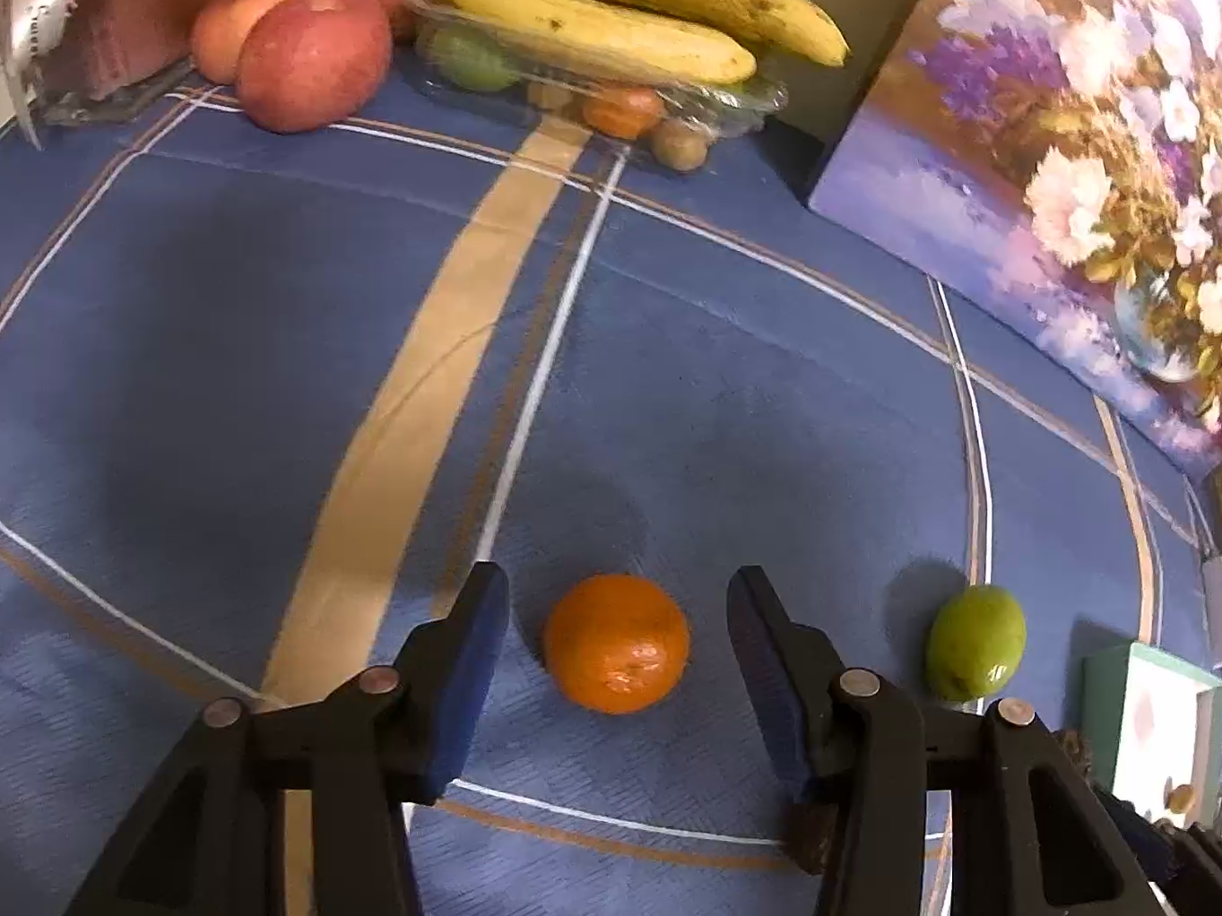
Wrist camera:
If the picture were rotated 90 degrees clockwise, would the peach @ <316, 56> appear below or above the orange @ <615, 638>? above
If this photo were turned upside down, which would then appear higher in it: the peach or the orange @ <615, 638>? the orange
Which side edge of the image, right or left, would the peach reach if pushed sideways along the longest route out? right
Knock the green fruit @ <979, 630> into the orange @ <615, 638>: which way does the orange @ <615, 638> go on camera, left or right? left
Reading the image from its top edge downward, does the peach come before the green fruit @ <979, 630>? yes
